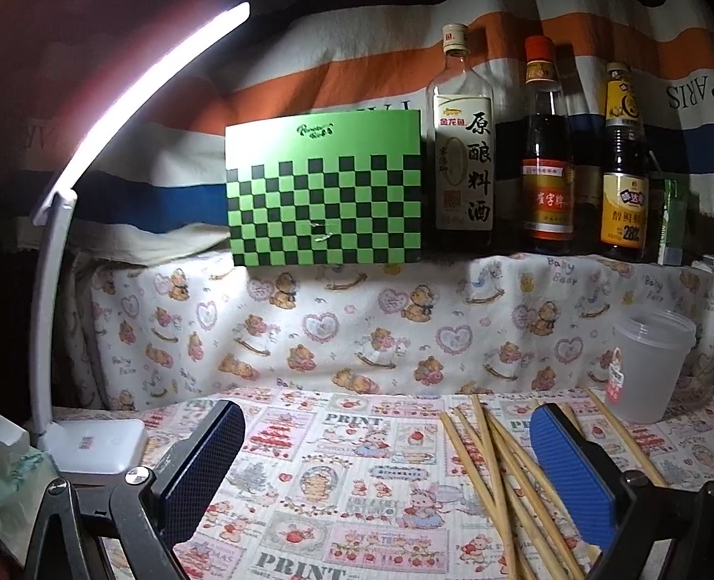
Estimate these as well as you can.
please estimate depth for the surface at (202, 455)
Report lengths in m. 0.077 meters
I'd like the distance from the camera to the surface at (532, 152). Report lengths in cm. 29.7 centimeters
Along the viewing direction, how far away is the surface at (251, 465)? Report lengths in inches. 9.3 inches
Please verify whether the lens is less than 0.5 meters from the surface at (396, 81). Yes
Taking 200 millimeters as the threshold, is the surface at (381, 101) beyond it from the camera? Yes
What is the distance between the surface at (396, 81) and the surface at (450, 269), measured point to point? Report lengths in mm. 259 millimeters
